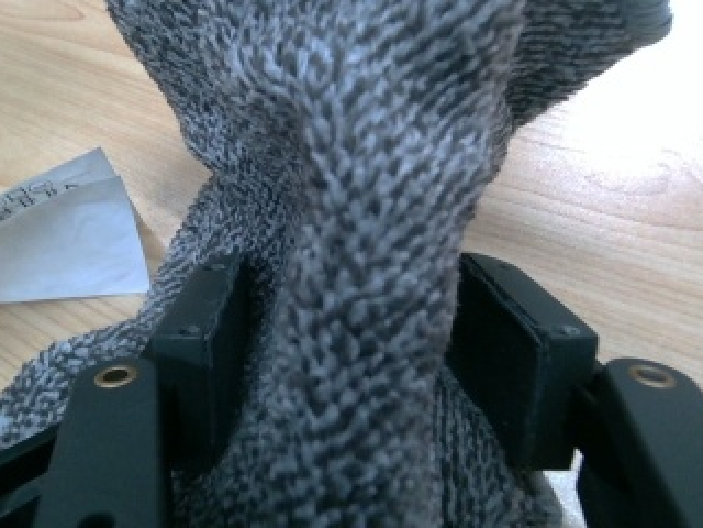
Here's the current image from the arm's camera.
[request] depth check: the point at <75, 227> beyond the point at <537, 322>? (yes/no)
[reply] Yes
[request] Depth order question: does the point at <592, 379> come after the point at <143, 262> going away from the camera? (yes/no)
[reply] No
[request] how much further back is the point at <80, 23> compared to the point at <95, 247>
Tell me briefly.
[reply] It's 5.5 cm deeper.
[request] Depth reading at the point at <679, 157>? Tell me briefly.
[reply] I'd estimate 13.5 cm.
